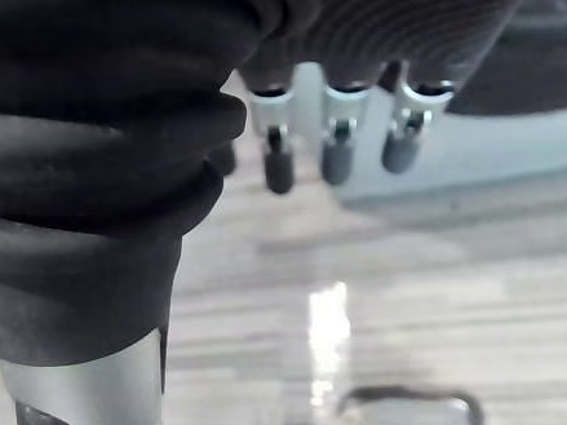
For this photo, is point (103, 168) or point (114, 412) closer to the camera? Point (103, 168) is nearer the lens.
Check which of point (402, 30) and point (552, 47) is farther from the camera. Farther: point (552, 47)
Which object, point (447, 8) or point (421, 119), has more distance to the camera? point (421, 119)
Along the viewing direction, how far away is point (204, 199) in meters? Somewhere near 0.066 m.
